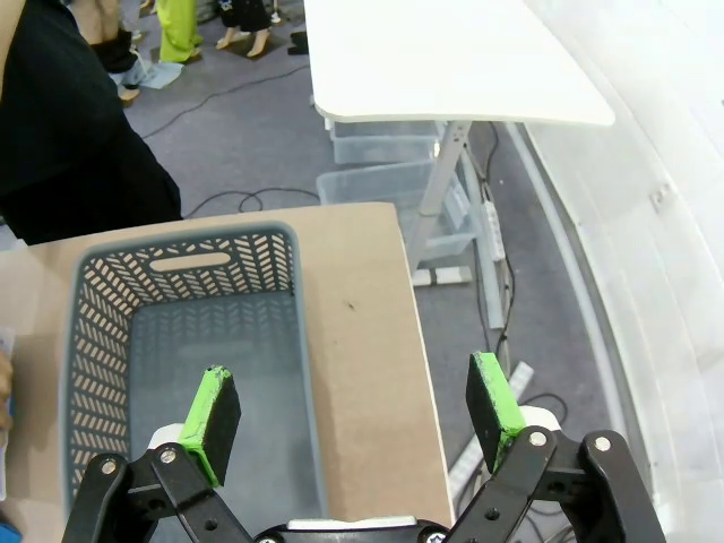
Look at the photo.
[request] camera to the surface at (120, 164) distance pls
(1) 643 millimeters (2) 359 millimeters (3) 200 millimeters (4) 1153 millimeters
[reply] (1) 643 millimeters
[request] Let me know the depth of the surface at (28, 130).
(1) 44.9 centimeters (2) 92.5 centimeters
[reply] (1) 44.9 centimeters
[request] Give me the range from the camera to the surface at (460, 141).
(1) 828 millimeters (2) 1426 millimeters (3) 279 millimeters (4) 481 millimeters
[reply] (1) 828 millimeters
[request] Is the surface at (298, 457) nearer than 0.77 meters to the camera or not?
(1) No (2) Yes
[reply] (2) Yes
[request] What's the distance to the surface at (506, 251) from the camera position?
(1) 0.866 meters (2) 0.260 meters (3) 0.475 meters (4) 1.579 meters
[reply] (4) 1.579 meters
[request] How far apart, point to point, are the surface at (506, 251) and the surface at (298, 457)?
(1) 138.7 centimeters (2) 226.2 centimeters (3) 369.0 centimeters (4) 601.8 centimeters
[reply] (1) 138.7 centimeters
